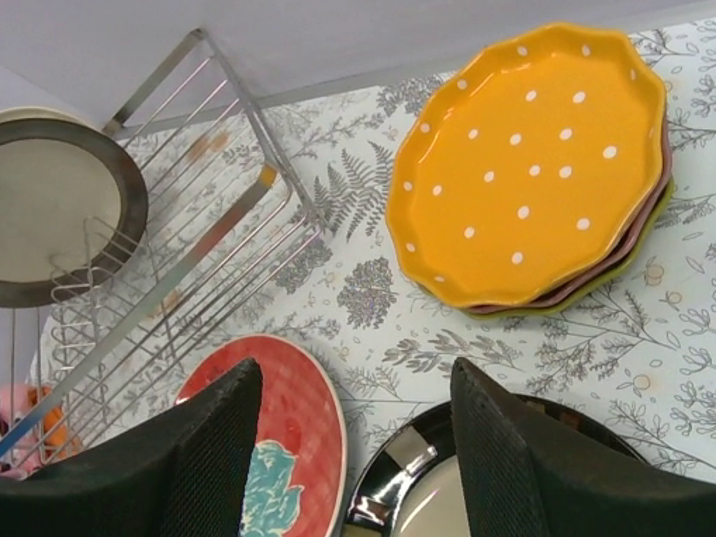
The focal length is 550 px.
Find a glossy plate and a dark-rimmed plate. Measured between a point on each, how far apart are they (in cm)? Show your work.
Glossy plate: at (529, 162), depth ≈ 35.9 cm
Dark-rimmed plate: at (422, 443), depth ≈ 37.0 cm
Difference across the image ≈ 19.8 cm
Depth difference = 37.0 − 35.9 = 1.1 cm
Straight-line distance = √(difference across the image² + depth difference²) = √(19.8² + 1.1²) = 19.8 cm
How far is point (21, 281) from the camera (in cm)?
63.0
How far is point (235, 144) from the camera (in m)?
0.642
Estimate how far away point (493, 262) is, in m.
0.358
